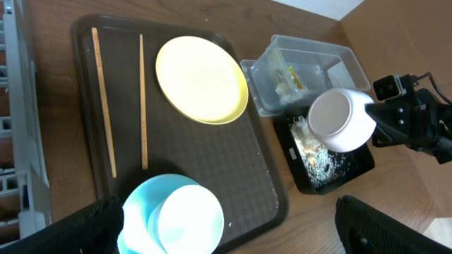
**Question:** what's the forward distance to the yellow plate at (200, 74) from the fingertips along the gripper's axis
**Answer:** It's 36.7 centimetres.

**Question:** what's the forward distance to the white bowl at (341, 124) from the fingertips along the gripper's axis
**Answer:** It's 26.4 centimetres.

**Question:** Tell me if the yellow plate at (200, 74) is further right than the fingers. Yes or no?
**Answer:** no

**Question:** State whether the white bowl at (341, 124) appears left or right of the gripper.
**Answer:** Right, as far as I can tell.

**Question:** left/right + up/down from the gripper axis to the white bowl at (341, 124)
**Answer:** Move 18.3 centimetres right and 8.6 centimetres down.

